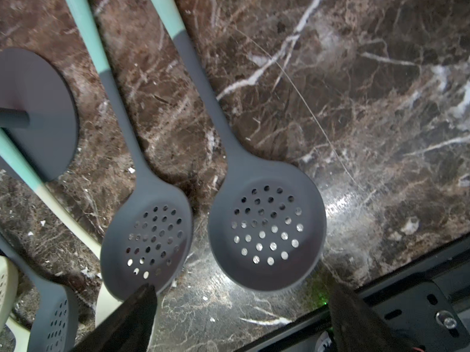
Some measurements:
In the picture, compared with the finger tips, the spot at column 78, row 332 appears lower.
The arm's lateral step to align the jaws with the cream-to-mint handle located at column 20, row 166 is 25.3 cm left.
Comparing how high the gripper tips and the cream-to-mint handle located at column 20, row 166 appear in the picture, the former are lower.
